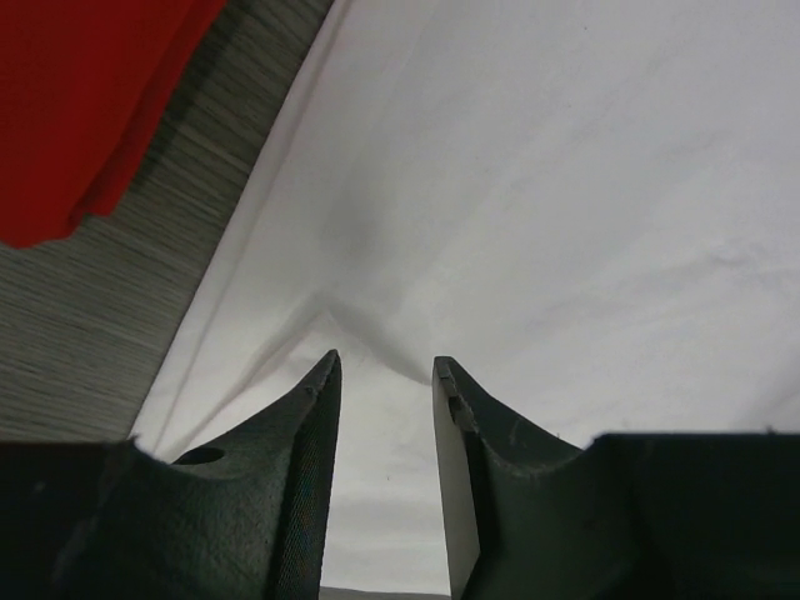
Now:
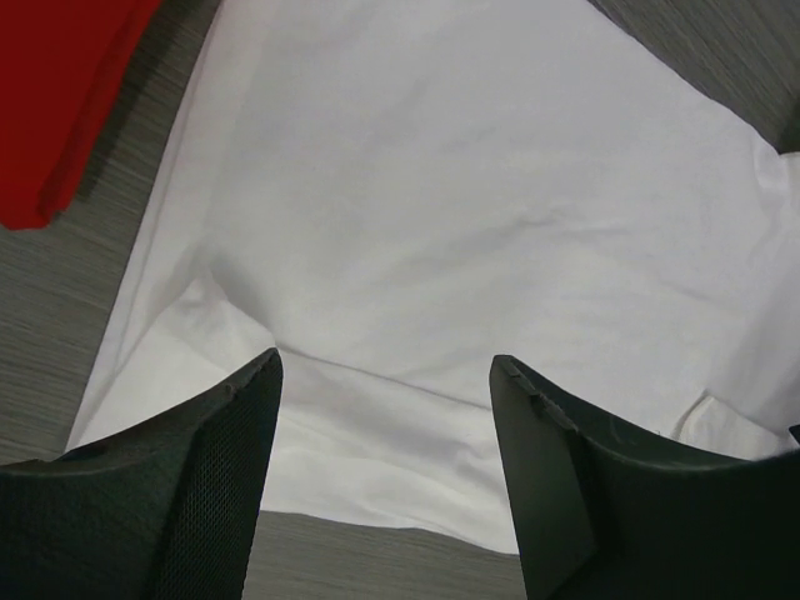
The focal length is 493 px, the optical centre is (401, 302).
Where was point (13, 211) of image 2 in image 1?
[21, 228]
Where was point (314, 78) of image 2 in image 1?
[524, 21]
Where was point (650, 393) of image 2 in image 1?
hidden
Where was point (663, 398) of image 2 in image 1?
hidden
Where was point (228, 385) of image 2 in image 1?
on the gripper
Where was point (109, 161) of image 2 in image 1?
[181, 129]
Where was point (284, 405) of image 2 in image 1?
[373, 463]
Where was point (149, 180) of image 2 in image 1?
[242, 165]
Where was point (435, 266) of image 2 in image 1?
[596, 307]
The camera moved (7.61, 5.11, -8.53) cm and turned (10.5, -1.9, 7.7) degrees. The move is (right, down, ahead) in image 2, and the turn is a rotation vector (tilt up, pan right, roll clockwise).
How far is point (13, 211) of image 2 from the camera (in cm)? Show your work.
Same point in image 1: (21, 228)
Lens distortion: small
Without the rotation = (21, 228) rotated by (-10.5, 1.9, -7.7) degrees = (47, 368)
Disparity in y = 368 - 211 = 157 px
Pixels from centre = 368 - 302 = 66 px
Depth = (focal length · move down - pixels from centre · move ahead) / disparity = (493 · 5.11 - 66 · (-8.53)) / 157 = (2519.23 - (-562.98)) / 157 = 3082.21 / 157 = 19.6 cm
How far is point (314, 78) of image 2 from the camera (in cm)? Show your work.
Same point in image 1: (524, 21)
Lens distortion: small
Without the rotation = (524, 21) rotated by (-10.5, 1.9, -7.7) degrees = (500, 115)
Disparity in x = 500 - 314 = 186 px
Pixels from centre = 500 - 401 = 99 px
Depth = (focal length · move right - pixels from centre · move ahead) / disparity = (493 · 7.61 - 99 · (-8.53)) / 186 = (3751.73 - (-844.47)) / 186 = 4596.2 / 186 = 24.7 cm
